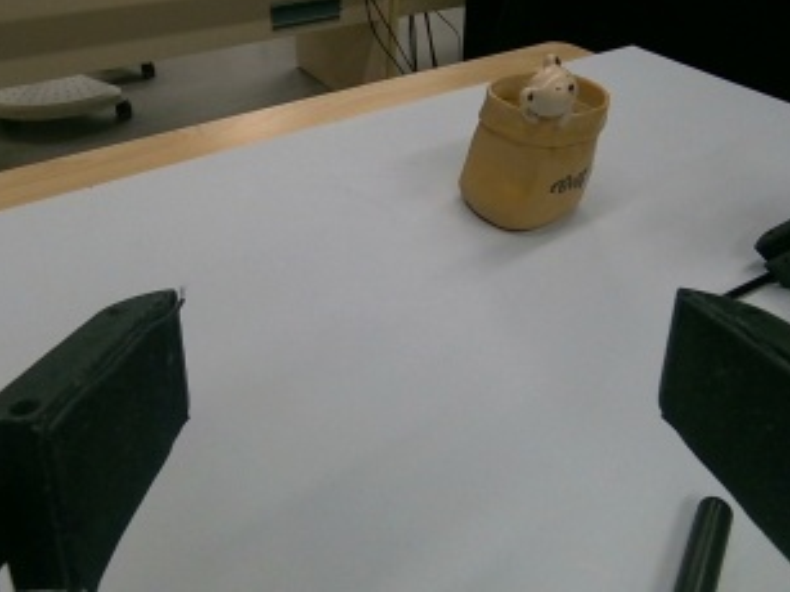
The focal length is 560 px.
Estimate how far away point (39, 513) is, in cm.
6.1
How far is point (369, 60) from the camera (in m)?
1.746
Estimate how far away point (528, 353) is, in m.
0.281
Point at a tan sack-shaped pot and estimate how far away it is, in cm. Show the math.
Location: (531, 158)
Opposite edges: (473, 132), (589, 166)
Size in the image = sqrt((589 - 473)**2 + (166 - 132)**2) = 121 px
True size ~ 7.4 cm
Depth = focal length * true size / size in the image = 560 * 7.4 / 121 = 34.2 cm
